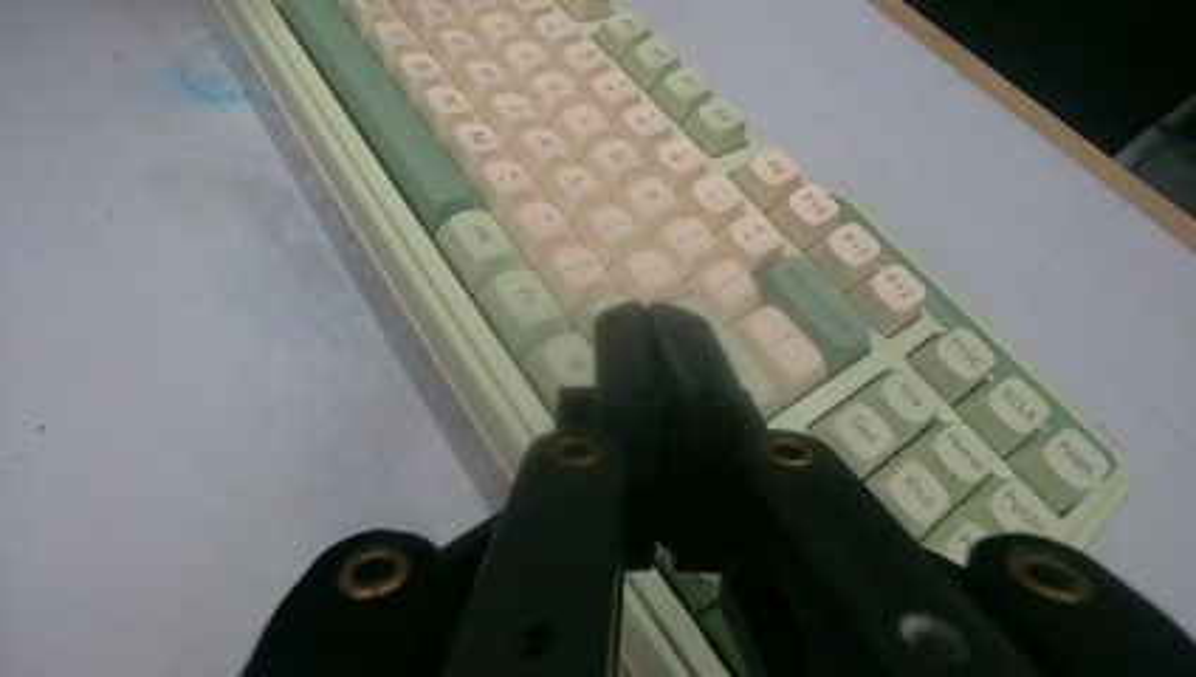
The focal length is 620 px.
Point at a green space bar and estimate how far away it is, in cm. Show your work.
Pixel: (410, 150)
Opposite edges: (353, 123), (399, 91)
Size in the image = √((399 - 353)² + (123 - 91)²) = 56 px
Actual size ≈ 1.8 cm
Distance = focal length × actual size / size in the image = 620 × 1.8 / 56 = 19.9 cm
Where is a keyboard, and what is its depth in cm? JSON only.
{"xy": [562, 187], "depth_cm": 18.6}
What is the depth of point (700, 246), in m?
0.184
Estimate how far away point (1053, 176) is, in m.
0.341
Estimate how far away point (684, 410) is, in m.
0.081
